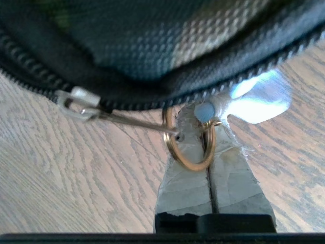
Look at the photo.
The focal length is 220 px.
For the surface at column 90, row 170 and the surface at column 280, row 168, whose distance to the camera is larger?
The surface at column 90, row 170.

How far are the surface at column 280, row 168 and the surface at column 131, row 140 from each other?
About 6.0 in.

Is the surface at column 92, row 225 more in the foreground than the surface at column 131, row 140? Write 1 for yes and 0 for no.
0

